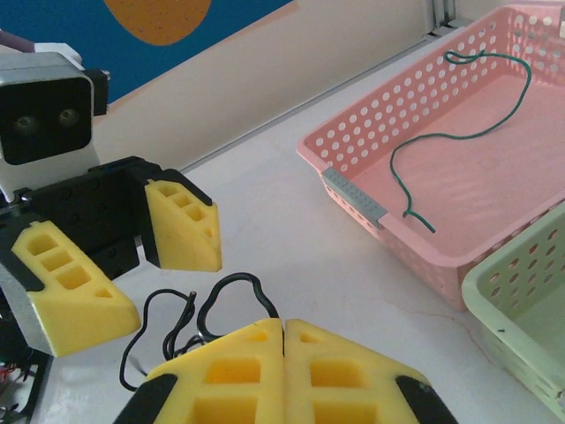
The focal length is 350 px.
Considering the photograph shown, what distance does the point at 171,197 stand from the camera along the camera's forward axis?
195mm

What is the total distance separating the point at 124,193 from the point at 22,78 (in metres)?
0.078

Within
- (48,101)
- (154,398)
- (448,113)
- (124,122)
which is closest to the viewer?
(154,398)

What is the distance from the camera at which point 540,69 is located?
37.8 centimetres

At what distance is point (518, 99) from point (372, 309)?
0.966 feet

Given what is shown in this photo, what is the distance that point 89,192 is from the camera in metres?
0.189

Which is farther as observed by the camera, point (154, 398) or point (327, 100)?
point (327, 100)

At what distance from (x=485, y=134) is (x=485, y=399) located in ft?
0.871

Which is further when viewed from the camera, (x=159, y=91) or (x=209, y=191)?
(x=159, y=91)

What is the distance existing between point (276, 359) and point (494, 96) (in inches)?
17.53

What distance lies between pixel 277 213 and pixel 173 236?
23.3 centimetres

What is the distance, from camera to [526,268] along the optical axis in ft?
0.695

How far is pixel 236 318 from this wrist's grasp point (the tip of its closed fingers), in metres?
0.263

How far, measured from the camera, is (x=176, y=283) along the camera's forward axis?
411mm

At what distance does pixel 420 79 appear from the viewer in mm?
378

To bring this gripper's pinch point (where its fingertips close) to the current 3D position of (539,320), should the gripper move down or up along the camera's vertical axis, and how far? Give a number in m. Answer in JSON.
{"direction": "down", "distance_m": 0.041}

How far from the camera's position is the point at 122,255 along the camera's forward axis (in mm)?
215

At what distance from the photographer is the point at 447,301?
271 millimetres

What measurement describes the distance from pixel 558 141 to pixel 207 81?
0.504 metres

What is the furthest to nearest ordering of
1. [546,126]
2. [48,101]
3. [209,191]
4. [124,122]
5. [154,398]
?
[124,122], [209,191], [546,126], [48,101], [154,398]

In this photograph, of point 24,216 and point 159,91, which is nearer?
point 24,216

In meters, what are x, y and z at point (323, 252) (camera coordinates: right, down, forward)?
(0.044, 0.041, 0.355)

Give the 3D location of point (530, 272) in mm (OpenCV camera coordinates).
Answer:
(157, 38, 216)

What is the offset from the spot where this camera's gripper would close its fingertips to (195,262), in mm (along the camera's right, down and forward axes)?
(-49, -5, 99)

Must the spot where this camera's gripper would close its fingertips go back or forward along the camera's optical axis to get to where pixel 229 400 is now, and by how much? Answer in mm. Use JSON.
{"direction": "back", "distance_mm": 35}

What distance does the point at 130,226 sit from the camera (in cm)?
21.7

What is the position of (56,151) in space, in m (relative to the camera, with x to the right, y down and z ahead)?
(-0.114, -0.031, 0.174)
